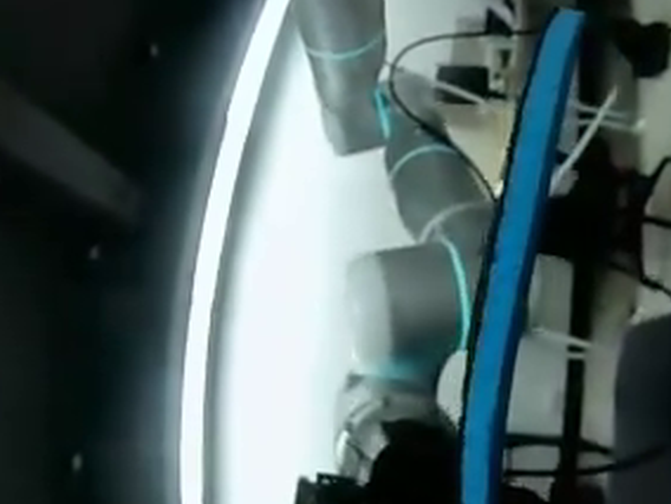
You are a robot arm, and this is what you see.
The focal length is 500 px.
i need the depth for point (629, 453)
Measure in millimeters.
The depth is 667 millimeters.

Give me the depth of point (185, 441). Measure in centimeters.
270.9 centimeters from the camera.

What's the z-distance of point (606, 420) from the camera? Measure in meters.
2.383 meters.

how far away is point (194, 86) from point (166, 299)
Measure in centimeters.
I get 155.9 centimeters.

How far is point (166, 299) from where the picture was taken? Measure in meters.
Around 3.177 meters.

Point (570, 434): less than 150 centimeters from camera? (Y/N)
N

